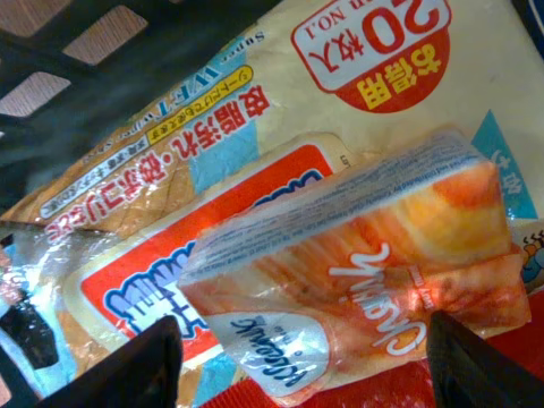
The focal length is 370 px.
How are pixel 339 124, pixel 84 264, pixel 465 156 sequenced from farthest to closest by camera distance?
pixel 84 264
pixel 339 124
pixel 465 156

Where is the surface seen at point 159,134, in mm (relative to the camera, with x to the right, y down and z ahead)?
(-32, -20, 109)

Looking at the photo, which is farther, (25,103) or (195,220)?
(25,103)

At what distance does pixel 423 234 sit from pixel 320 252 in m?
0.02

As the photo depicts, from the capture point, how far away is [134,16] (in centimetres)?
11.7

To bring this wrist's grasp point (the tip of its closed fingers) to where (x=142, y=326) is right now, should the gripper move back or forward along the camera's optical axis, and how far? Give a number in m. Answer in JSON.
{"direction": "forward", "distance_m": 0.026}

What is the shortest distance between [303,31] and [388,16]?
22mm

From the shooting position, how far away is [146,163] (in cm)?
11.0

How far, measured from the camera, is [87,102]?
0.468 ft

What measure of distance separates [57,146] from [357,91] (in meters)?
0.12

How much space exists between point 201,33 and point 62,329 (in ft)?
0.35

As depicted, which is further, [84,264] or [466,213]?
[84,264]

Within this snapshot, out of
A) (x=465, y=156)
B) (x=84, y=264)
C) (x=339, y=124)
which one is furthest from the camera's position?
(x=84, y=264)

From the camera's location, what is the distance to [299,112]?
99 mm

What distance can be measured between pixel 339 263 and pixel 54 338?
10.2 centimetres

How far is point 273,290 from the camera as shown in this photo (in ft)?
0.26

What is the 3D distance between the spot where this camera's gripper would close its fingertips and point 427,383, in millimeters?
39

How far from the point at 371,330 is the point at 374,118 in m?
0.05

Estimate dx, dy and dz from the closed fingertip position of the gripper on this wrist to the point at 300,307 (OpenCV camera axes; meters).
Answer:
(-0.001, -0.011, -0.014)

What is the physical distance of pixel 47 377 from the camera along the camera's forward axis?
0.428ft

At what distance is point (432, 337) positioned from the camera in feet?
0.28

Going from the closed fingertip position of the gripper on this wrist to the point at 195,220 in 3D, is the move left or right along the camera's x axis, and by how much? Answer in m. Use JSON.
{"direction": "left", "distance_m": 0.030}

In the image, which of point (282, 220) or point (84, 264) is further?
point (84, 264)

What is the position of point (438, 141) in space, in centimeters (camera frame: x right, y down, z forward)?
(4.0, -1.5, 8.5)

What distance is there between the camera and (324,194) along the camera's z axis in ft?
0.29

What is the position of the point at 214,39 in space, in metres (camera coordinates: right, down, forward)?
(-0.019, -0.055, 0.125)

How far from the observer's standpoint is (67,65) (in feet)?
0.41
